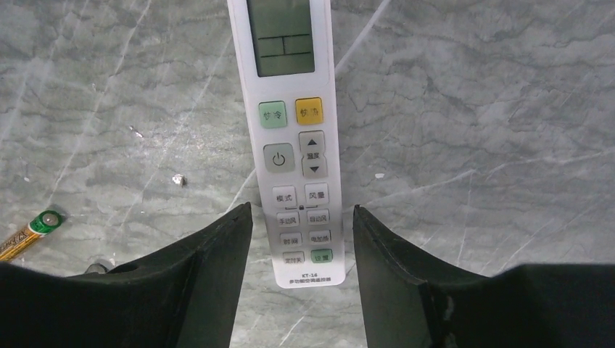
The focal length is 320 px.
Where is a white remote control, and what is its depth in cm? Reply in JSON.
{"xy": [283, 38], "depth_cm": 11.3}
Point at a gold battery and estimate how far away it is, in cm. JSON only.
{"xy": [41, 226], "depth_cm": 15.4}
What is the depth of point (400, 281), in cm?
6.8
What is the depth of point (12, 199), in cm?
15.8
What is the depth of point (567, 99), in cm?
14.0
